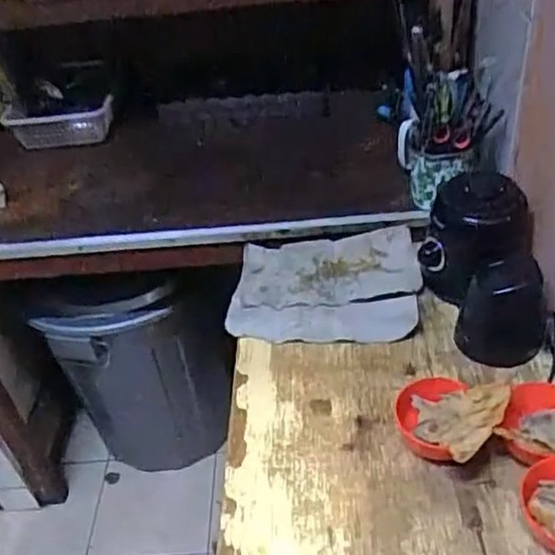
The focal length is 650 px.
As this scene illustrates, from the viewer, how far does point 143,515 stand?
1621 mm

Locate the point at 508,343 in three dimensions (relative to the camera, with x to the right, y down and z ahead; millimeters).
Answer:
(318, 92, 880)

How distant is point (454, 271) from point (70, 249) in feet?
2.187

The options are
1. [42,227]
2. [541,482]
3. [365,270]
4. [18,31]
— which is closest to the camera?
[541,482]

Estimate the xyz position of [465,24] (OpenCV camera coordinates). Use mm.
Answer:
(314, -416, 1129)

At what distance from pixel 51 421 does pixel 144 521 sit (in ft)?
1.290

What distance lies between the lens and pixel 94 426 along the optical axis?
5.612 ft

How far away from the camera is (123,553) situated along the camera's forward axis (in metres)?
1.508

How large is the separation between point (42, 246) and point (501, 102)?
81.1cm

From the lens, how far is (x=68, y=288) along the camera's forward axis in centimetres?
145.0

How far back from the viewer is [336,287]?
1.024 meters

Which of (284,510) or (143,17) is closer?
(284,510)

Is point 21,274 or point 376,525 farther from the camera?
point 21,274

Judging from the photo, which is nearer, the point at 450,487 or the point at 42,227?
the point at 450,487

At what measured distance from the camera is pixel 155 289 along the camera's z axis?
1405 millimetres

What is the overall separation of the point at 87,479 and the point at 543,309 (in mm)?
1344

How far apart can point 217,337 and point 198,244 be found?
0.350m

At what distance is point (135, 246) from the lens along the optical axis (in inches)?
46.27

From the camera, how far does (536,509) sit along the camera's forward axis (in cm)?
65.5

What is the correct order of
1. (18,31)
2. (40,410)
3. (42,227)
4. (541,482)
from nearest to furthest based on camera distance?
(541,482) < (42,227) < (18,31) < (40,410)

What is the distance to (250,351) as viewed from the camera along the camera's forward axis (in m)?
0.940

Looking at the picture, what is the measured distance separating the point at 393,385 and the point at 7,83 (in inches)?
45.22

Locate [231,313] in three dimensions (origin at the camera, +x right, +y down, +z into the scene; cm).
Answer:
(-7.0, 5.7, 100.3)
